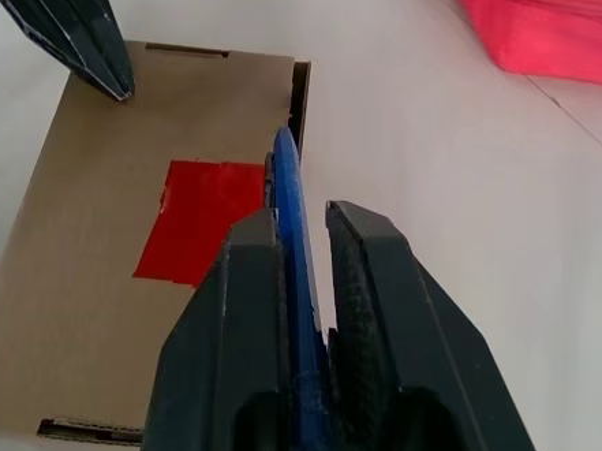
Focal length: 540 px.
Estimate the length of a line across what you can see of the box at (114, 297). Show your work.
True span ~ 14.5 cm
Edge pixels: (62, 438), (207, 50)
Span in the image = sqrt((207 - 62)**2 + (438 - 50)**2) = 414 px
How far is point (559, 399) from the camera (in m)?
0.219
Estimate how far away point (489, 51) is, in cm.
31.0
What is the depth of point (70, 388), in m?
0.148
